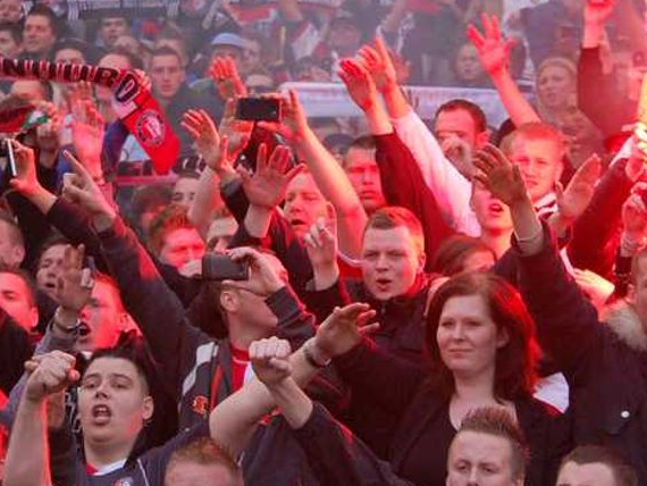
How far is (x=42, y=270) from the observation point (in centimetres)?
1367

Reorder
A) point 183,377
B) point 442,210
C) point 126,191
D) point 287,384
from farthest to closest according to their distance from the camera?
point 126,191 → point 442,210 → point 183,377 → point 287,384

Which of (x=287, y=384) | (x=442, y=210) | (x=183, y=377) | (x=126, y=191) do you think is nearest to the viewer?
(x=287, y=384)

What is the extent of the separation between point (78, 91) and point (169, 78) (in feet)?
11.8

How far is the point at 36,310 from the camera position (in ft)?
43.9

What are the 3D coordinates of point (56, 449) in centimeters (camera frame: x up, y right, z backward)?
(-54, -70, -1045)

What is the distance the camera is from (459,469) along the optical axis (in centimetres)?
960

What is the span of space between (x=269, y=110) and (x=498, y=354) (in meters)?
2.77

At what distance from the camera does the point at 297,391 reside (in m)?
9.50

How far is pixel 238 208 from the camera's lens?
12707 millimetres

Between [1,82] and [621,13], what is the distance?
411 cm

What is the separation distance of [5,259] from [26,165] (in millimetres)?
1001

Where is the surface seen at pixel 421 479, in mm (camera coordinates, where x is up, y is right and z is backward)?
(-632, 262, -10579)

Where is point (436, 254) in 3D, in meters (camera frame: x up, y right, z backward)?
(-0.04, 0.35, -12.38)

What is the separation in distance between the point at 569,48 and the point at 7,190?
14.6ft

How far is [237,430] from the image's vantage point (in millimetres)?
10147

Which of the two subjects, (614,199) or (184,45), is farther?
(184,45)

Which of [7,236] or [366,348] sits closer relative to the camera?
[366,348]

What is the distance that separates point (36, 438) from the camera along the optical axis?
9.61 m

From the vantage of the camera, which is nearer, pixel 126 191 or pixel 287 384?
pixel 287 384

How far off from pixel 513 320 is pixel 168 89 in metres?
8.64

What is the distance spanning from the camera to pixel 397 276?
1167 centimetres

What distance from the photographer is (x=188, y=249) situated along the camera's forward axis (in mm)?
13708
